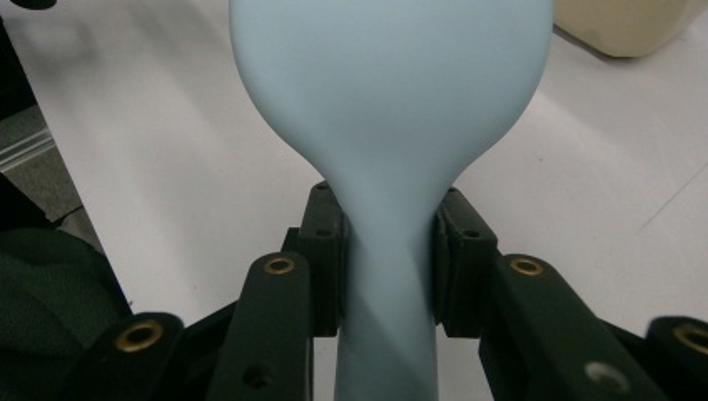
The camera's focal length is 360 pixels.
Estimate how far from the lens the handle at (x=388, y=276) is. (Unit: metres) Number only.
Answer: 0.09
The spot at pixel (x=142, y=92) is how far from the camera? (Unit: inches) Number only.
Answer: 9
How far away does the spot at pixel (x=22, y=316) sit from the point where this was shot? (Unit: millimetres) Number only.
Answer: 203
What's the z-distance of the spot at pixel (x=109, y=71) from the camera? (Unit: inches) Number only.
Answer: 10
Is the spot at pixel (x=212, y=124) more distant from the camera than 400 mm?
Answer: no
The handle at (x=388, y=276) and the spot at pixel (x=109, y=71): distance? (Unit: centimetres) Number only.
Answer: 26
